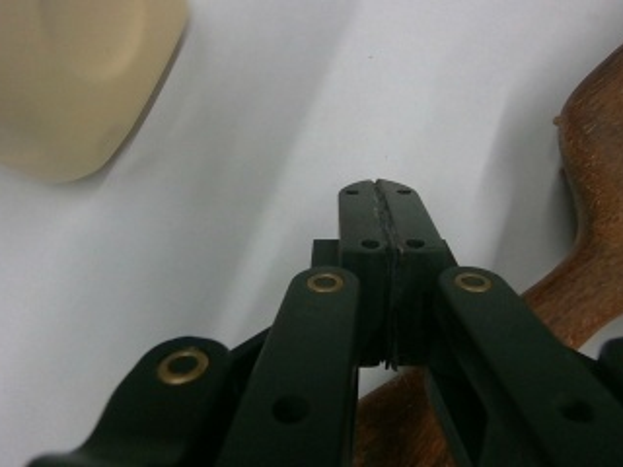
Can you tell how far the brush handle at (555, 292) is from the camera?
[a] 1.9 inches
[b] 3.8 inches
[b] 3.8 inches

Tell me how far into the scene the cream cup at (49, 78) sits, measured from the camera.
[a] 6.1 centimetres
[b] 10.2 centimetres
[b] 10.2 centimetres

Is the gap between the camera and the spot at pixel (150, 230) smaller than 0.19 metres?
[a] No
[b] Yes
[b] Yes

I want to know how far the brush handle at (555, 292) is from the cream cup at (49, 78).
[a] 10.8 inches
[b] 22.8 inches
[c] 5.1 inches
[c] 5.1 inches

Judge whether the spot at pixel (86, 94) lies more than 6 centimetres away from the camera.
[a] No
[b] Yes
[b] Yes

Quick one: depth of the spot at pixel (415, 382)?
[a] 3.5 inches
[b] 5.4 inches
[a] 3.5 inches

